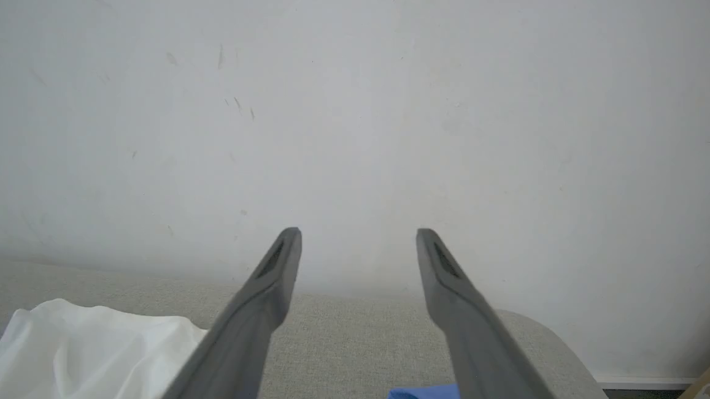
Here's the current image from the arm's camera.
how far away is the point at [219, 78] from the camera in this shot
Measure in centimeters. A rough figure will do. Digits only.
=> 37
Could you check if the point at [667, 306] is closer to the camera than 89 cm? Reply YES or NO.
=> YES
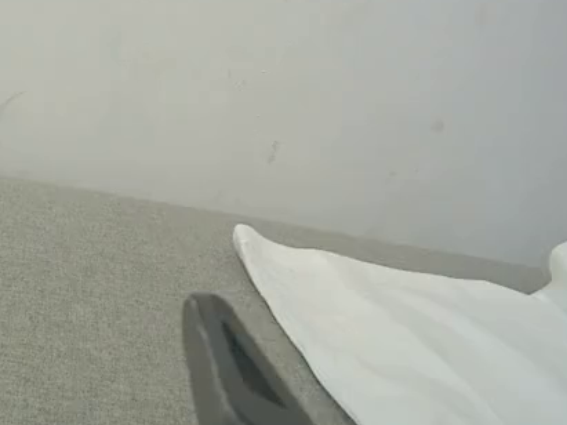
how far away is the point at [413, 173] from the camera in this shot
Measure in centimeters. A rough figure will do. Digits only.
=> 63
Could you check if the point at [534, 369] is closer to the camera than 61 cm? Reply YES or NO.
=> YES
